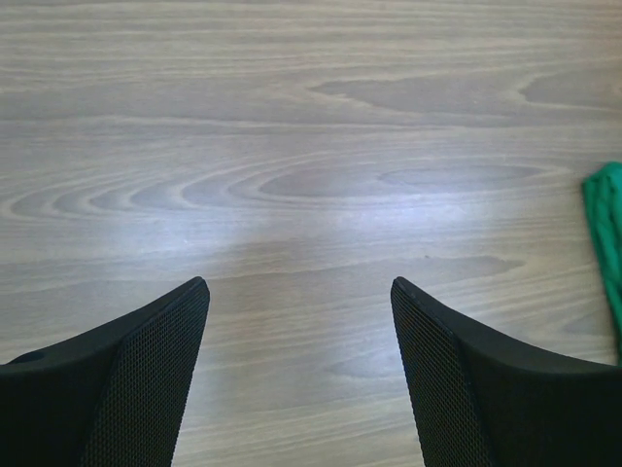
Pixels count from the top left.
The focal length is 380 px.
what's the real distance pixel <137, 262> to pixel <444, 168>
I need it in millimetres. 253 mm.
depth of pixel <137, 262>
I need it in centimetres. 27.3 cm.
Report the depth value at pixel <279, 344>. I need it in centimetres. 29.1 cm.
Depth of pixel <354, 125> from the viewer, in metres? 0.305 m.
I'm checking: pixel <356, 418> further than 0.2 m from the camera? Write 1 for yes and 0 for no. 1
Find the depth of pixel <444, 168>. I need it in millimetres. 319 mm.
